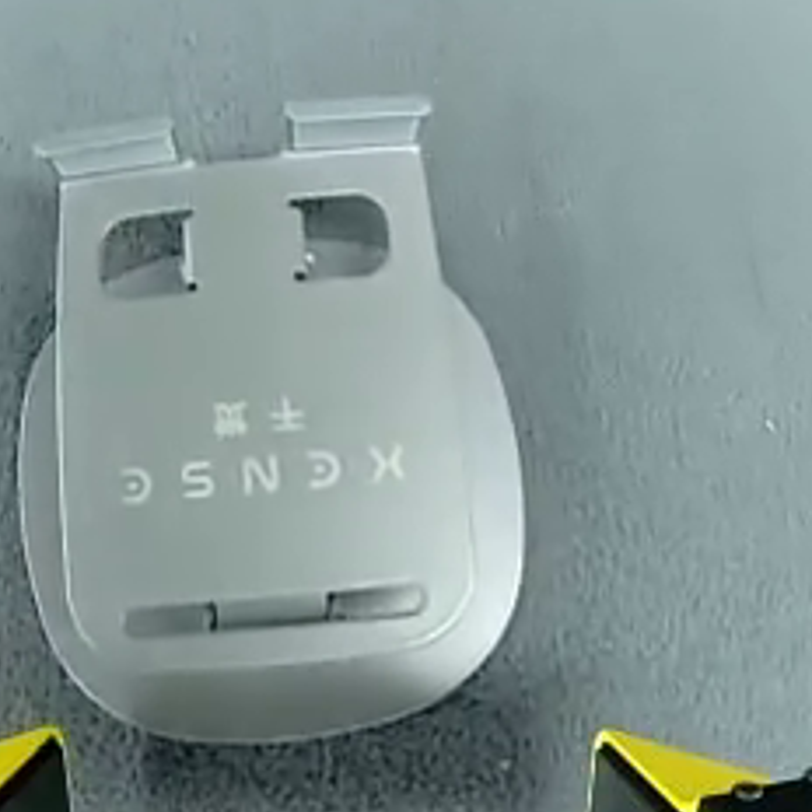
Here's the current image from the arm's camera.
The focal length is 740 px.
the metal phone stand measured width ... 8.3 cm
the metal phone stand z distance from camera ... 10.3 cm
